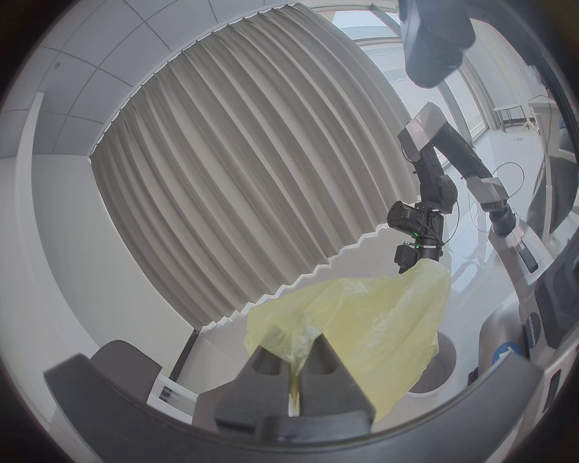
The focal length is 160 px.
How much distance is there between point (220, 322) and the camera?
1.634 m

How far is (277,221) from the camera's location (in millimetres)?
1363

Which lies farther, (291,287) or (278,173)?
(291,287)

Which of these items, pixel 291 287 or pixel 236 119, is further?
pixel 291 287

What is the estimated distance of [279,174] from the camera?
4.288 feet

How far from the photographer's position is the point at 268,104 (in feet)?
3.597

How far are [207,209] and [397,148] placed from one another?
1874 millimetres

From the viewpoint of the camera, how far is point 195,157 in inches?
46.07

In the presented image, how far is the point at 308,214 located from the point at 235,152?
0.838m

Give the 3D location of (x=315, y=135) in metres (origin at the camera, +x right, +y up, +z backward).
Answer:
(0.229, 0.843, -1.215)

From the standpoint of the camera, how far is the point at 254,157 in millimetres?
1205

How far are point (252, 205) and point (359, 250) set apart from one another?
1.076m

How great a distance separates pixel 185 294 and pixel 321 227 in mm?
1696

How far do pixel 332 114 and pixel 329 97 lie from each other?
8.01 inches

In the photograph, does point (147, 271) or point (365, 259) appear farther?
point (147, 271)

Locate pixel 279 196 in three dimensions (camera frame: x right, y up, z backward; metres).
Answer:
(-0.079, 0.306, -1.309)

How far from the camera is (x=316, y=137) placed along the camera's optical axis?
1224 millimetres

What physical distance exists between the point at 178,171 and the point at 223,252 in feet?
2.939

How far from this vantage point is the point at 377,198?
135.2 cm

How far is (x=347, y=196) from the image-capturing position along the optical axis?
1.385 meters

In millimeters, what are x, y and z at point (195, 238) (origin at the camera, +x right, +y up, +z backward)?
(-932, -59, -1412)
